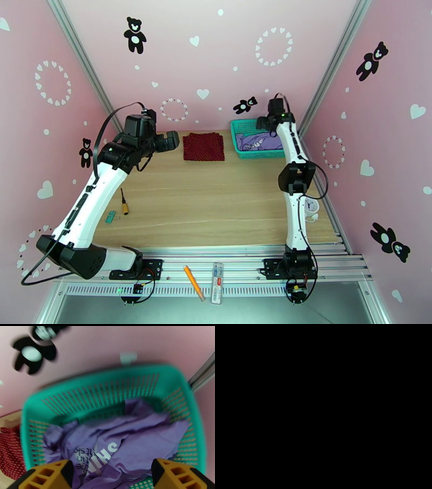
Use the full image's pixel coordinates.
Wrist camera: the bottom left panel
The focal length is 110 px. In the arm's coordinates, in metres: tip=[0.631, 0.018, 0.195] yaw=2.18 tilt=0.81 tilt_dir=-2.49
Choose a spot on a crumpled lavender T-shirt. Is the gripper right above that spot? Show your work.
Crumpled lavender T-shirt: at (139, 436)
Where the gripper would land: (114, 456)
Offset right in the image ≈ 0.047 m
Offset up in the image ≈ 0.036 m
Image right, in the arm's axes = (cos(yaw), sin(yaw)) = (cos(2.18), sin(2.18)) = (-0.572, 0.820)
Image up, in the arm's axes = (-sin(yaw), cos(yaw)) = (-0.820, -0.572)
Move = offset right × image right + offset up × image up = 0.047 × (-0.572, 0.820) + 0.036 × (-0.820, -0.572) = (-0.056, 0.018) m
Goal = tip + move = (0.631, 0.018) + (-0.056, 0.018) = (0.575, 0.036) m
Length of the move = √((-0.056)² + 0.018²) = 0.059 m
Lined up (within 0.02 m)? 0.059 ≥ 0.02, so no
